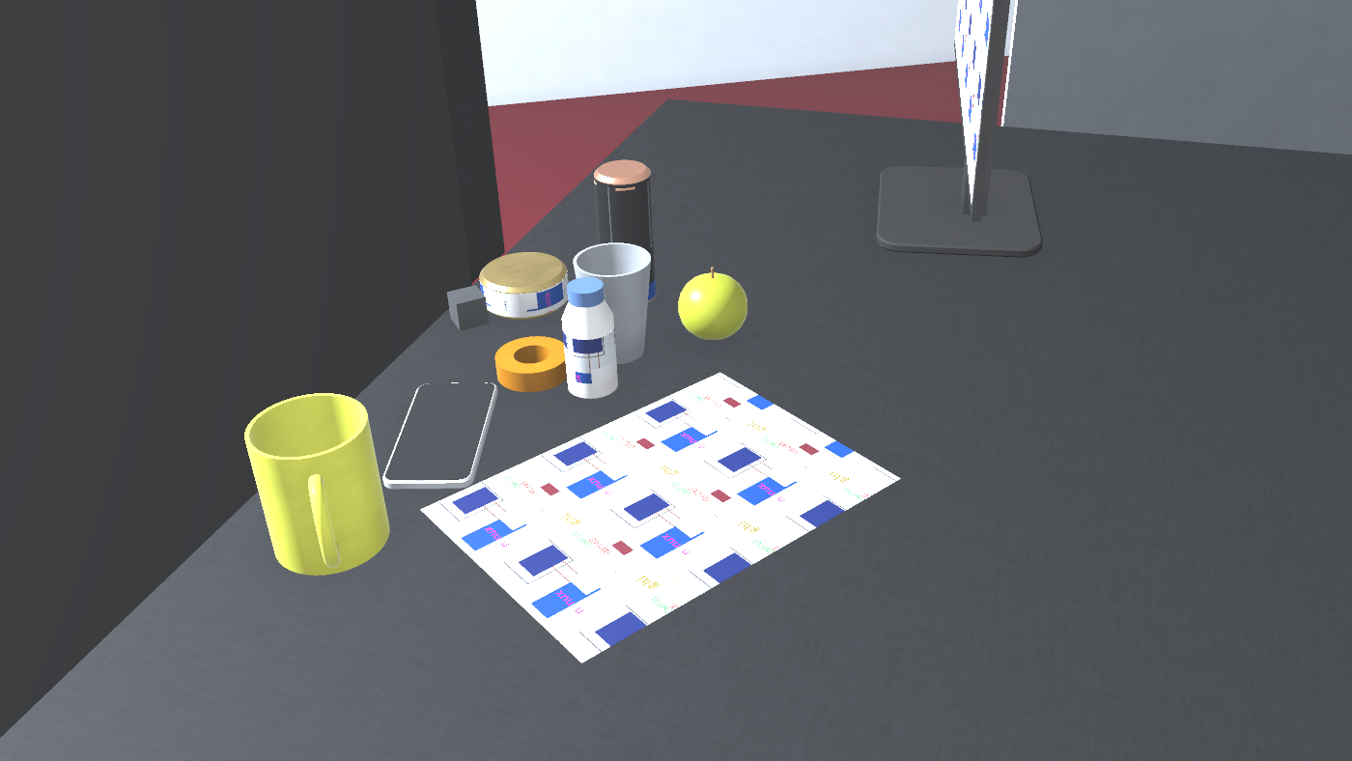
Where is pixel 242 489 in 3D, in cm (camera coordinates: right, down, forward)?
(-53.6, 13.5, 149.1)

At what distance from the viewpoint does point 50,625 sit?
1225 mm

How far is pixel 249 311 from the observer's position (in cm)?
145.3

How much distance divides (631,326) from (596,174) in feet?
0.515

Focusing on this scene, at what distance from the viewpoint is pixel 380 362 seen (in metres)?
1.755

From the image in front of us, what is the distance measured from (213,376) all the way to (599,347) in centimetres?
62.5

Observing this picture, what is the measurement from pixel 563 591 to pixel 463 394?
10.45 inches

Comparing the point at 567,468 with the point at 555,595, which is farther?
the point at 567,468

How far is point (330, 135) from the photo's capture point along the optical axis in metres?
1.558

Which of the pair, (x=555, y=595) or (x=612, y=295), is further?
(x=612, y=295)

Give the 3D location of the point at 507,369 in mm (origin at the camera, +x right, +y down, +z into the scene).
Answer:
(-145, -10, 1037)

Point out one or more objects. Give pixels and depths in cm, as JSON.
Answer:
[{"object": "mug", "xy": [319, 483], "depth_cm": 78.9}]

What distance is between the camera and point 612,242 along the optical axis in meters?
1.076

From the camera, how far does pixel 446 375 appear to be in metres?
1.069

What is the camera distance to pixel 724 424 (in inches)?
38.88

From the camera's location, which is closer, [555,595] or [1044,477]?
[555,595]

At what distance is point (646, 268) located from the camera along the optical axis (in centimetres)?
103.6

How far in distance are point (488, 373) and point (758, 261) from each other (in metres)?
0.329
